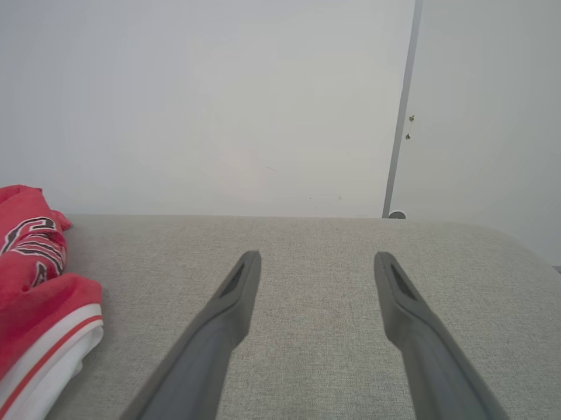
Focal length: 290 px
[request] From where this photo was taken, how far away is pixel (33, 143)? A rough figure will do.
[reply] around 61 centimetres
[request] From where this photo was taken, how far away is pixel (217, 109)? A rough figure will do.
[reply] around 56 centimetres
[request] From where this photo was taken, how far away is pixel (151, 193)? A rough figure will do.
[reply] around 64 centimetres
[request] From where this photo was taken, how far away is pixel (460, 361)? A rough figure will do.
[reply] around 6 centimetres
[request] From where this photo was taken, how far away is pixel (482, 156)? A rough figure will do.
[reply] around 58 centimetres
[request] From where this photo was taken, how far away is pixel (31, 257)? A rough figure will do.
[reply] around 21 centimetres
